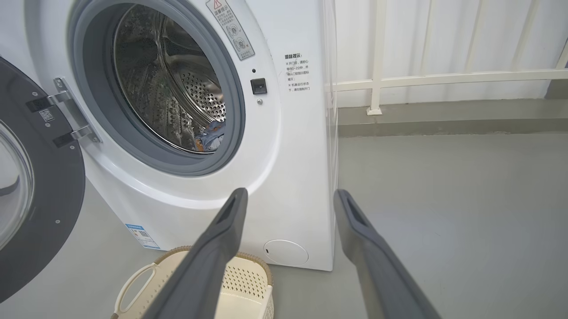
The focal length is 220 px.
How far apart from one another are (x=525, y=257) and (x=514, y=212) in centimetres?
15.2

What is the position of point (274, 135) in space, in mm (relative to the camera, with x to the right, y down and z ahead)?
(-17, -37, 349)

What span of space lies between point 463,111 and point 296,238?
1.006 meters

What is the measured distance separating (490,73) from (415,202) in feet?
2.457

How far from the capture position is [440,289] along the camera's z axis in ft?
1.467

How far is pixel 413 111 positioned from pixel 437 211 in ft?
1.935

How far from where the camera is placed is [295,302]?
1.576 ft

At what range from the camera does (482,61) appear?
90.1cm

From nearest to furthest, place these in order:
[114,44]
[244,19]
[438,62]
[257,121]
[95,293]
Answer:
1. [244,19]
2. [257,121]
3. [114,44]
4. [95,293]
5. [438,62]

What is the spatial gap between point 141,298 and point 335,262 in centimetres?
43.4

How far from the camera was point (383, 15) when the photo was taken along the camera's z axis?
83.4 cm

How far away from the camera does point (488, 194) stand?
63.3cm

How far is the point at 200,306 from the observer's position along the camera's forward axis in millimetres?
54

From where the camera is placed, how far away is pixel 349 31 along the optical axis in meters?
0.926

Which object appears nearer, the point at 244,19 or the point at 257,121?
the point at 244,19

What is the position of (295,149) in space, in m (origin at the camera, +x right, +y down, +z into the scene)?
(0.016, -0.014, 0.338)

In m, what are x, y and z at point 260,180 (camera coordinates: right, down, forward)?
(-0.044, 0.040, 0.394)

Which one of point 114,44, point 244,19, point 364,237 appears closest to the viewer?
point 364,237

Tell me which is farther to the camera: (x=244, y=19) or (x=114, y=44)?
(x=114, y=44)

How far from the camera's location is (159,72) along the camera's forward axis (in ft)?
2.118

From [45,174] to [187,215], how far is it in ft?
0.880

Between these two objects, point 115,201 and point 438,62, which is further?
point 438,62

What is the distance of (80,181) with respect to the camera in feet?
1.386
